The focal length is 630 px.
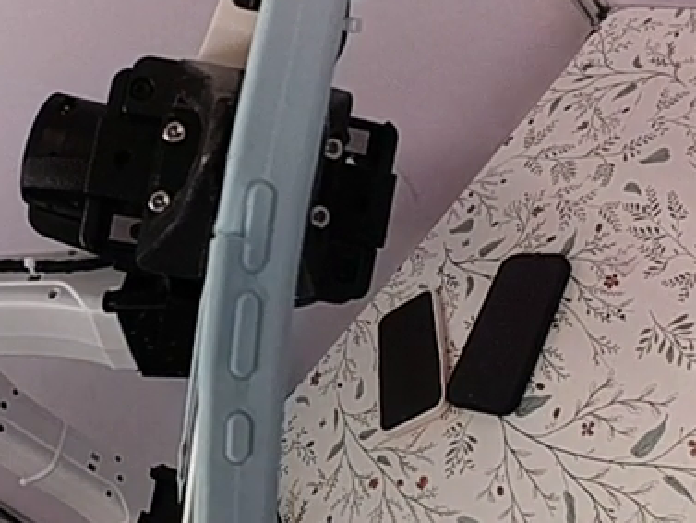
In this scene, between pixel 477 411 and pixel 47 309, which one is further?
pixel 477 411

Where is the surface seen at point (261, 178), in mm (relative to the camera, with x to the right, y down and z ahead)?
(-11, -11, 82)

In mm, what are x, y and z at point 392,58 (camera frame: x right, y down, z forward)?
(53, -237, 710)

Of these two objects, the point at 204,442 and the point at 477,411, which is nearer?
the point at 204,442

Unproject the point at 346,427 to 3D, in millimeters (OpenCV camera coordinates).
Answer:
(-1, 164, 608)

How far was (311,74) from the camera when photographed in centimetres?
8.3

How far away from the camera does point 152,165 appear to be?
0.191 m

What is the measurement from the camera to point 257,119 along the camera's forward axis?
82mm

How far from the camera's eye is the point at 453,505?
18.03 inches

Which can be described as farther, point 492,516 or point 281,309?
point 492,516

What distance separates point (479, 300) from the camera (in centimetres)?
58.4

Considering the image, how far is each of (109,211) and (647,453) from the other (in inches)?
13.87

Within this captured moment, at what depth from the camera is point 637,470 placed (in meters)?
0.365

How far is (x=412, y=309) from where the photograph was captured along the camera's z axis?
62.7 centimetres

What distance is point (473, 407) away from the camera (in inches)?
19.61

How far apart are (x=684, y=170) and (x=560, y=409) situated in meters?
0.231

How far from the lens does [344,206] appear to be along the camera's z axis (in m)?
0.202

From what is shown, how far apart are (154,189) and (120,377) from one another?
0.586 meters

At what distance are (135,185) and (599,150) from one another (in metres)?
0.505

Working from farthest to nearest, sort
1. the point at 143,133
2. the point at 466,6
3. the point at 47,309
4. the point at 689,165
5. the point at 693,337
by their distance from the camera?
the point at 466,6 → the point at 689,165 → the point at 693,337 → the point at 47,309 → the point at 143,133

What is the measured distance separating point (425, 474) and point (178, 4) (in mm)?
517

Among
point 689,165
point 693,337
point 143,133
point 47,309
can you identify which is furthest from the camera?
point 689,165
